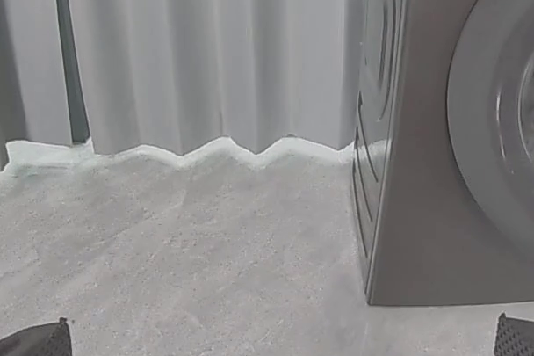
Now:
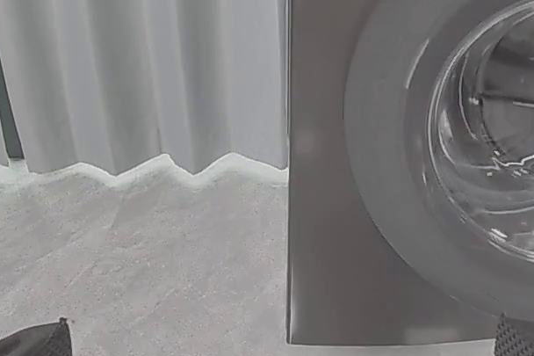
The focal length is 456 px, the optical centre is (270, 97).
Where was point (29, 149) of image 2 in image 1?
[96, 131]
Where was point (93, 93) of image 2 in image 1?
[163, 78]
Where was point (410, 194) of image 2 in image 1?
[497, 159]
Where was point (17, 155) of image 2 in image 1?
[83, 137]
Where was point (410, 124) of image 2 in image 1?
[501, 104]
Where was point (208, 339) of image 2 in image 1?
[292, 304]
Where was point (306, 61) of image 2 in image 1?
[416, 42]
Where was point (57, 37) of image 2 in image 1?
[130, 24]
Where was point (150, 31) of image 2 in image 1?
[222, 19]
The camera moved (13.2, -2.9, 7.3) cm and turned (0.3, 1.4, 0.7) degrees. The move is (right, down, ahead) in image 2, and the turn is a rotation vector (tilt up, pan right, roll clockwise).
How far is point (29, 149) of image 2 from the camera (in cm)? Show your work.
Match in image 1: (96, 131)
Lens distortion: too large to triangulate
Depth ≈ 111.9 cm
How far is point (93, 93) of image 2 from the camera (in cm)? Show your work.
Match in image 1: (163, 78)
Lens distortion: too large to triangulate
Depth ≈ 108.5 cm
